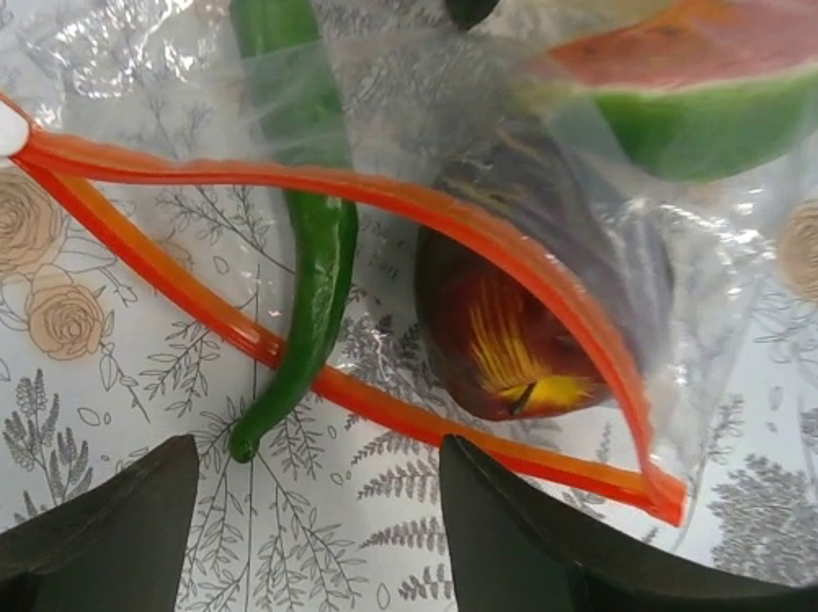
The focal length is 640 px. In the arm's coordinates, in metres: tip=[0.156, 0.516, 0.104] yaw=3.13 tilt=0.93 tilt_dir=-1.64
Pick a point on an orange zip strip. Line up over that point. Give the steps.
Orange zip strip: pixel (62, 164)
Spot straight below the gripper: (302, 433)
Gap right in the image ≈ -0.064 m
Gap up in the image ≈ 0.071 m
Image right, in the arm's axes = (cos(yaw), sin(yaw)) = (cos(3.13), sin(3.13)) = (-1.000, 0.012)
Image up, in the arm's axes = (-sin(yaw), cos(yaw)) = (-0.012, -1.000)
Move = gap right × image right + gap up × image up = -0.064 × (-1.000, 0.012) + 0.071 × (-0.012, -1.000) = (0.063, -0.072) m
Target = tip + move = (0.156, 0.516) + (0.063, -0.072) = (0.219, 0.444) m
Length of the move = √(0.063² + (-0.072)²) = 0.096 m
Lined up to begin with (within 0.02 m)? 0.096 ≥ 0.02, so no
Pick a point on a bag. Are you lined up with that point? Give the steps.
Bag: pixel (552, 263)
Spot straight below the gripper: (302, 433)
Gap right in the image ≈ 0.054 m
Gap up in the image ≈ 0.044 m
Image right, in the arm's axes = (cos(yaw), sin(yaw)) = (cos(3.13), sin(3.13)) = (-1.000, 0.012)
Image up, in the arm's axes = (-sin(yaw), cos(yaw)) = (-0.012, -1.000)
Move = gap right × image right + gap up × image up = 0.054 × (-1.000, 0.012) + 0.044 × (-0.012, -1.000) = (-0.055, -0.043) m
Target = tip + move = (0.156, 0.516) + (-0.055, -0.043) = (0.101, 0.473) m
Length of the move = √((-0.055)² + (-0.043)²) = 0.070 m
Lined up (within 0.02 m)? 0.070 ≥ 0.02, so no
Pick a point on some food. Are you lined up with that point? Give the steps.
Food: pixel (707, 90)
Spot straight below the gripper: (302, 433)
Gap right in the image ≈ 0.104 m
Gap up in the image ≈ 0.093 m
Image right, in the arm's axes = (cos(yaw), sin(yaw)) = (cos(3.13), sin(3.13)) = (-1.000, 0.012)
Image up, in the arm's axes = (-sin(yaw), cos(yaw)) = (-0.012, -1.000)
Move = gap right × image right + gap up × image up = 0.104 × (-1.000, 0.012) + 0.093 × (-0.012, -1.000) = (-0.105, -0.092) m
Target = tip + move = (0.156, 0.516) + (-0.105, -0.092) = (0.051, 0.424) m
Length of the move = √((-0.105)² + (-0.092)²) = 0.140 m
Lined up (within 0.02 m)? 0.140 ≥ 0.02, so no
